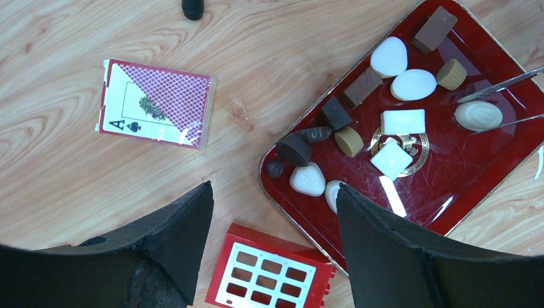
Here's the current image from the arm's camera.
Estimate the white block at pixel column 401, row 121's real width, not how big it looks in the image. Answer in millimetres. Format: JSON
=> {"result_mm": 20}
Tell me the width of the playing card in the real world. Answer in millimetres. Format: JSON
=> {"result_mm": 62}
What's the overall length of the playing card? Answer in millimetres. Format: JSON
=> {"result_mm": 94}
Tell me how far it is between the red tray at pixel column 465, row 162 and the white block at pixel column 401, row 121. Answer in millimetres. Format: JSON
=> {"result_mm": 81}
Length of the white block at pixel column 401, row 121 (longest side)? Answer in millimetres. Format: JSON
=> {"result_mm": 39}
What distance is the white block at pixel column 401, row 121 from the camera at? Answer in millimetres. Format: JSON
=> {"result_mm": 243}
